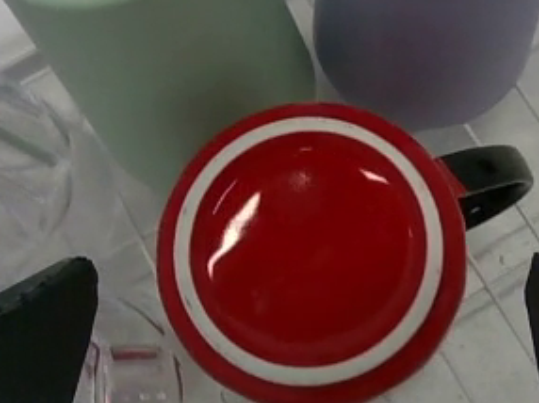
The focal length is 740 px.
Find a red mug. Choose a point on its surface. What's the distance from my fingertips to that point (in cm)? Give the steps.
Where the fingertips would meet: at (304, 312), depth ≈ 14.8 cm
Red mug: at (315, 241), depth ≈ 18.9 cm
Forward = object depth − fingertip depth = 18.9 − 14.8 = 4.1 cm
Right of the fingertips ≈ 0.1 cm
Down from the fingertips ≈ -1.1 cm
Straight-line distance = √(forward² + right² + down²) = √(4.1² + 0.1² + (-1.1)²) = 4.2 cm
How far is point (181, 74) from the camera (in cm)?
19.6
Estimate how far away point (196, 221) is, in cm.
19.2
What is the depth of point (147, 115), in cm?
21.3
